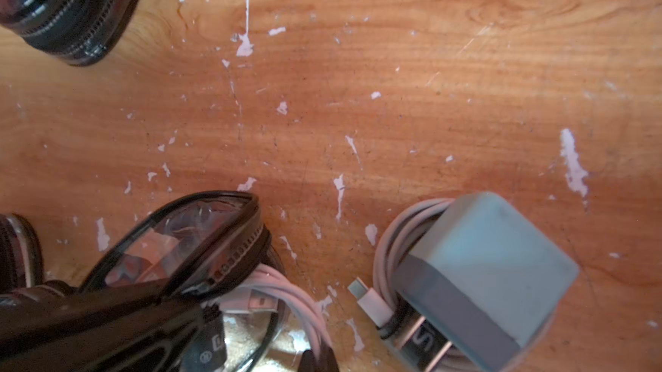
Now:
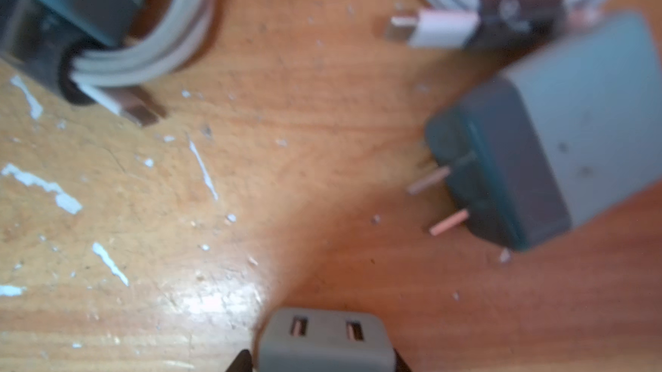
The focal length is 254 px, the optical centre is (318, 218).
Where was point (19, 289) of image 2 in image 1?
out of view
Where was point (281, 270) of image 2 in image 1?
out of view
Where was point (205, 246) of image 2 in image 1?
out of view
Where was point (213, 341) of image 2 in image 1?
out of view
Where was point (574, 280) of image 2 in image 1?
out of view
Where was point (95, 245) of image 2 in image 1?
out of view
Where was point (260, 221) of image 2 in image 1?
out of view
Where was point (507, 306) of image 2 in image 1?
out of view
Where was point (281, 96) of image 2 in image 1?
out of view
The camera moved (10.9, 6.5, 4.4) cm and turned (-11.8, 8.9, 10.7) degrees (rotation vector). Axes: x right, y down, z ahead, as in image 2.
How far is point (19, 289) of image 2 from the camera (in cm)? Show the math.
Same point in image 1: out of view, so can't triangulate
Depth ≈ 10.1 cm
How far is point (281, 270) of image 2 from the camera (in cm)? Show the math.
Same point in image 1: out of view, so can't triangulate
Depth ≈ 9.5 cm
